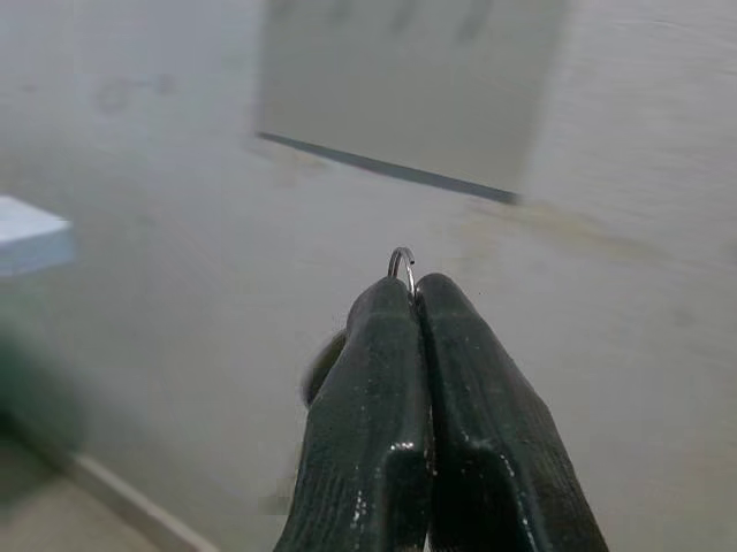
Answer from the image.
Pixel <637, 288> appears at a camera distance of 14 in.
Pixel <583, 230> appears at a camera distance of 15 in.
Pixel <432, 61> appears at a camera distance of 15 in.
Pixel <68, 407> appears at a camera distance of 35 in.
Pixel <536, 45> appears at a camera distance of 14 in.
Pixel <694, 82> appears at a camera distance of 13 in.
